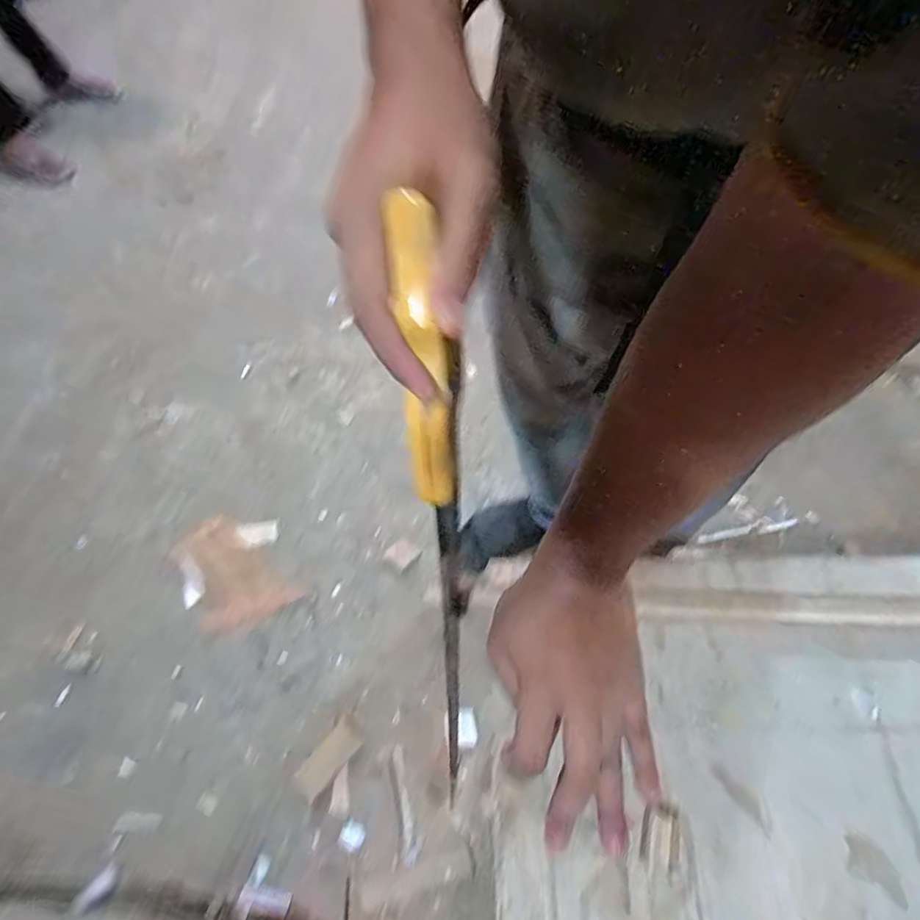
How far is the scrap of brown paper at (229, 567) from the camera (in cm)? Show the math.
Opposite edges: (186, 536), (264, 619)
True size ≈ 23.3 cm
Size in pixels = √((264 − 186)² + (619 − 536)²) = 114 px
Focal length ≈ 560 px
Distance = focal length × true size ÷ size in pixels = 560 × 23.3 ÷ 114 = 114.5 cm
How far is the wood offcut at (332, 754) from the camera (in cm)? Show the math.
Opposite edges: (357, 723), (300, 793)
True size ≈ 15.6 cm
Size in pixels = √((357 − 300)² + (793 − 723)²) = 90 px
Distance = focal length × true size ÷ size in pixels = 560 × 15.6 ÷ 90 = 97.1 cm
